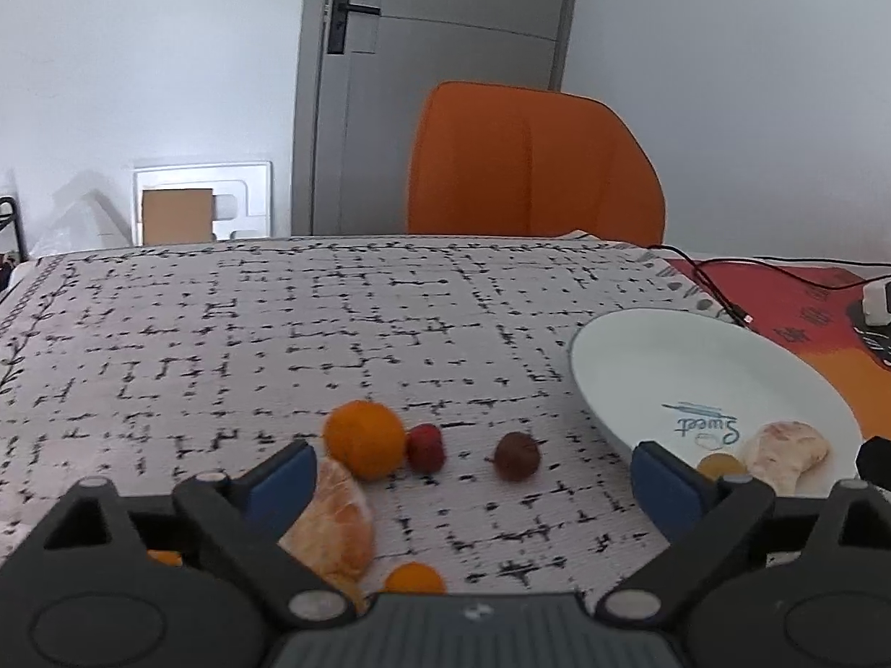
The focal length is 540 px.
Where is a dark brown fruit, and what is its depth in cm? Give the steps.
Location: (515, 456)
Edges: (516, 432), (516, 481)
Apparent size = 481 - 432 = 49 px
Real size ≈ 2.6 cm
Depth = focal length * real size / apparent size = 540 * 2.6 / 49 = 28.7 cm
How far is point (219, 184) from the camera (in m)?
1.527
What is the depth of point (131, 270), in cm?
41.8
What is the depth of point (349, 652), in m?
0.050
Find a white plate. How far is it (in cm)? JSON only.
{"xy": [692, 384], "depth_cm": 36.7}
